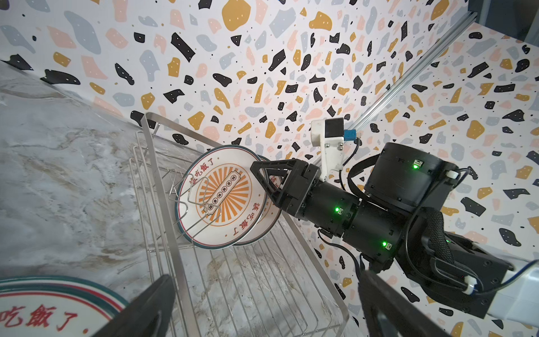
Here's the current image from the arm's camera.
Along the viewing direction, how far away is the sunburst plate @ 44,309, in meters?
Around 0.157 meters.
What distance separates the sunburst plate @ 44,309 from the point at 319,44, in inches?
That's roughly 27.4 inches.
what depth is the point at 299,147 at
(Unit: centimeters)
I'd say 79.8 centimeters.
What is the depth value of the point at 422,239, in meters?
It's roughly 0.195 meters from the lens.
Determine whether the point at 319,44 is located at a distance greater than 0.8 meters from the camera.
no
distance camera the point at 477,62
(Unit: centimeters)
Close to 66.8 centimeters.
